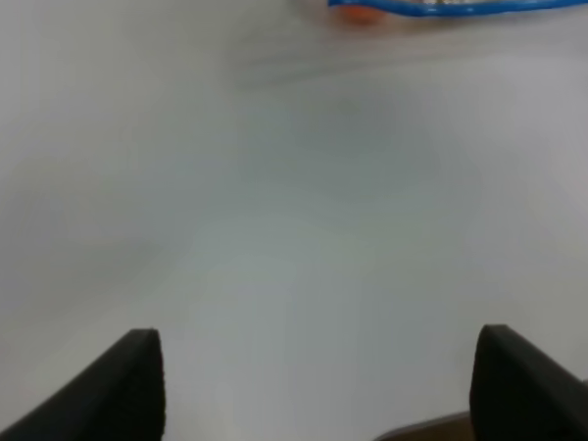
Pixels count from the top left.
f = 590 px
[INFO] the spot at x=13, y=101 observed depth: 48.9 cm.
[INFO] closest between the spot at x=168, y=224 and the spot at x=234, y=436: The spot at x=234, y=436.
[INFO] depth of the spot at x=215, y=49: 53.5 cm.
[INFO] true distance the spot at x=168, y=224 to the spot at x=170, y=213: 1.0 cm.
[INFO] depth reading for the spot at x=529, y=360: 10.4 cm.
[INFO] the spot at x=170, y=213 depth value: 43.5 cm.
